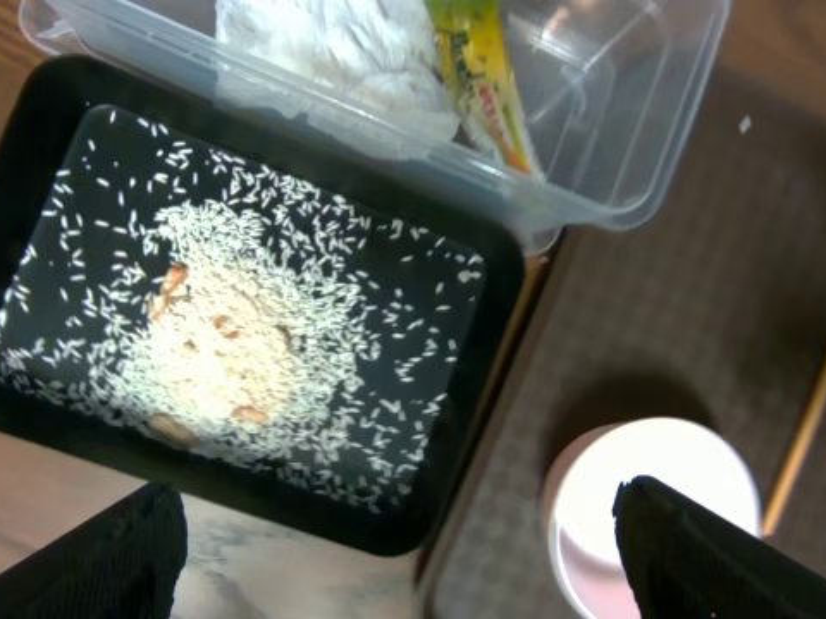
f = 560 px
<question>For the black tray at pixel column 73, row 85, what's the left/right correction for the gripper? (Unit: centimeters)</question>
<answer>left 16.9</answer>
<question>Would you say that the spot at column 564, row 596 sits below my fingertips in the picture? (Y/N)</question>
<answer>Y</answer>
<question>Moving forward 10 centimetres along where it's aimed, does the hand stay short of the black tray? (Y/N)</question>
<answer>Y</answer>
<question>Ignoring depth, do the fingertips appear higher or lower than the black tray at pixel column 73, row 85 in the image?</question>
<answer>lower</answer>
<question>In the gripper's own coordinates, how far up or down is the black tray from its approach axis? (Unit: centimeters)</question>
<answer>up 5.1</answer>
